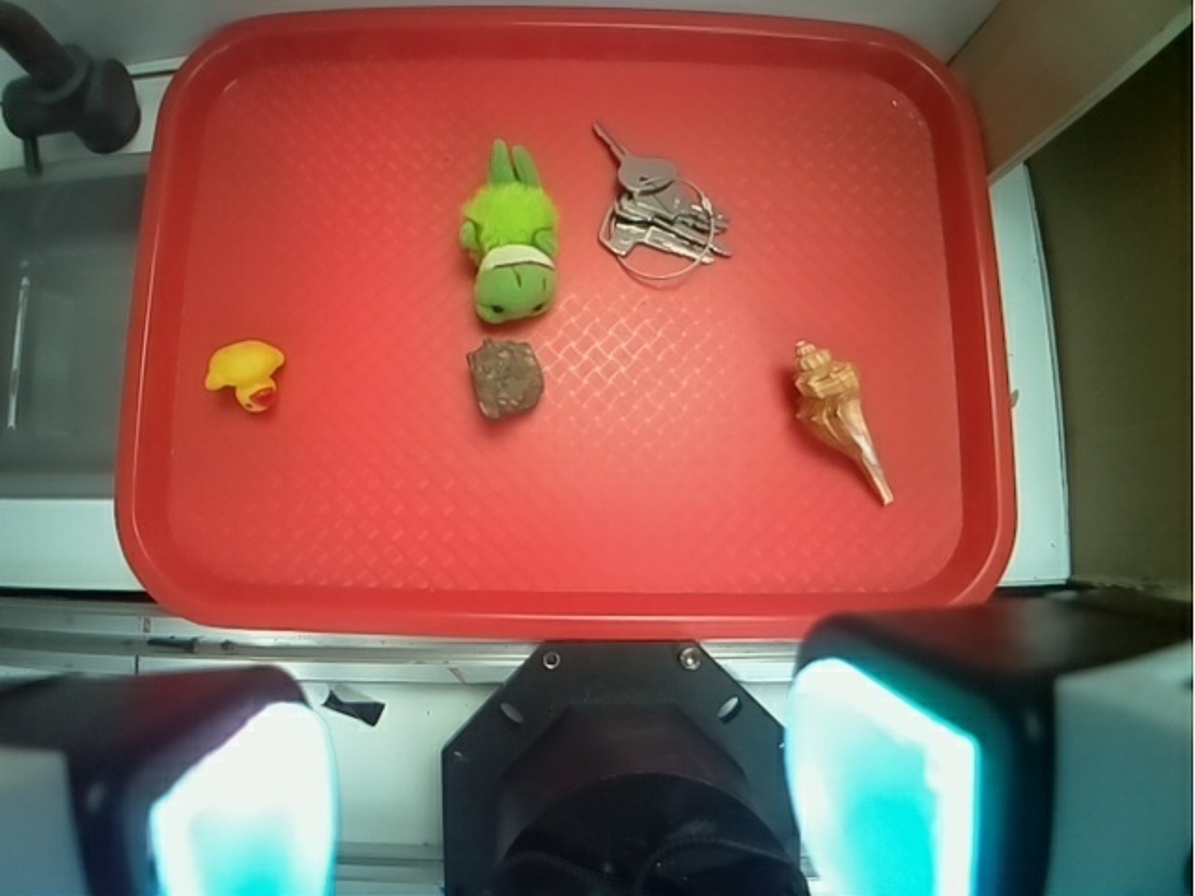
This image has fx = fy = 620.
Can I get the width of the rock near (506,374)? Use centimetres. about 3.1 centimetres
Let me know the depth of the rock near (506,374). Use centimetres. about 26.1 centimetres
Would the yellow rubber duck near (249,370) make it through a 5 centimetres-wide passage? yes
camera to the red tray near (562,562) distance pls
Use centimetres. about 28.3 centimetres
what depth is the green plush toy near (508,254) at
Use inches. about 10.2 inches
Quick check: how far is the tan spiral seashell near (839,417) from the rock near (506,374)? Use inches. about 5.8 inches
